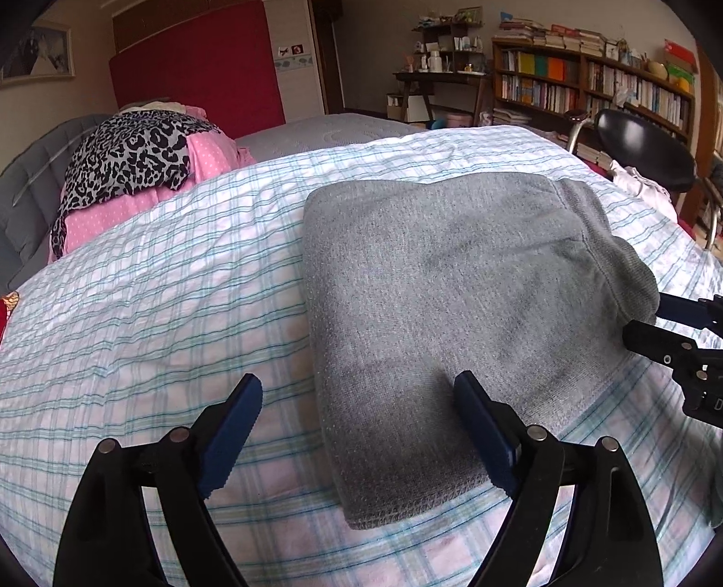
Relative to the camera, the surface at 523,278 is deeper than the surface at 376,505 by 7cm.
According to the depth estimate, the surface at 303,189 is 36cm from the camera.
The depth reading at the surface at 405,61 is 230cm.
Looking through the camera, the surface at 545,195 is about 18cm away.
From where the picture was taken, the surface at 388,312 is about 14cm away.
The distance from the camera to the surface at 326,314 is 14cm.
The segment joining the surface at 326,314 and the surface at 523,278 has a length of 12cm.
